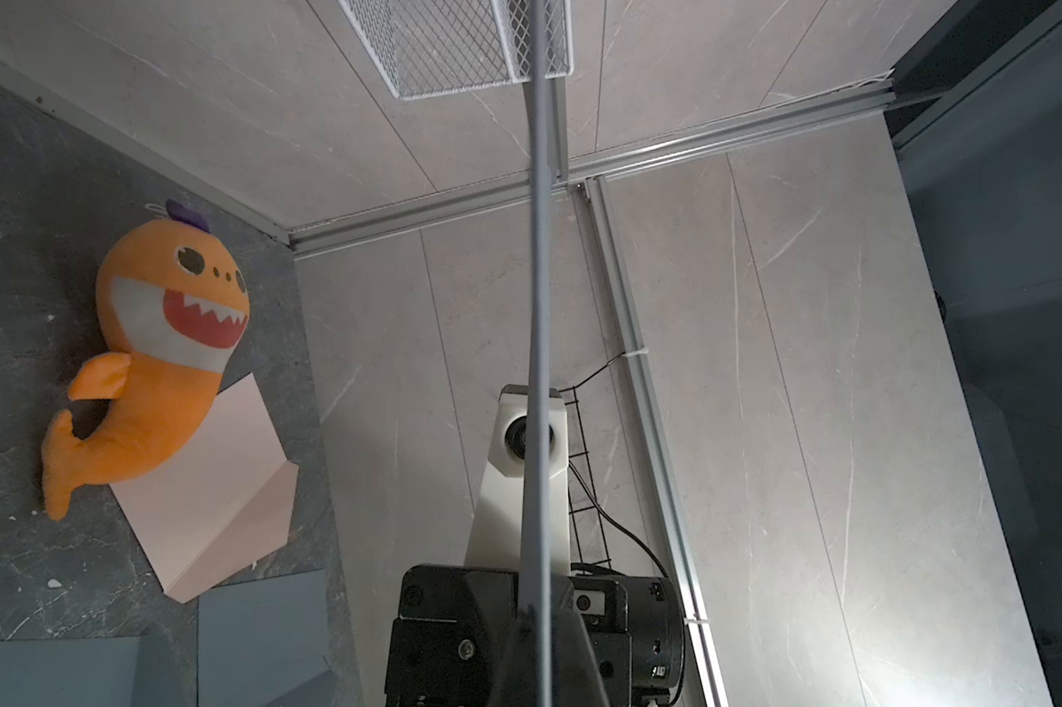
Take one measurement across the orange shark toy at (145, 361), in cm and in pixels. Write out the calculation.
Real size ≈ 21.3 cm
Edges: (92, 485), (205, 222)
Size in pixels = √((205 − 92)² + (485 − 222)²) = 286 px
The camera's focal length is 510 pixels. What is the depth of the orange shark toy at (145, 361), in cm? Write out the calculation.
Depth = focal length × real size ÷ size in pixels = 510 × 21.3 ÷ 286 = 38.0 cm
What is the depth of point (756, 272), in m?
0.791
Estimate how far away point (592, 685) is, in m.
0.075
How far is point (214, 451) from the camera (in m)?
0.514
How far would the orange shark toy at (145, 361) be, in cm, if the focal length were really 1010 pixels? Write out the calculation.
Depth = focal length × real size ÷ size in pixels = 1010 × 21.3 ÷ 286 = 75.2 cm
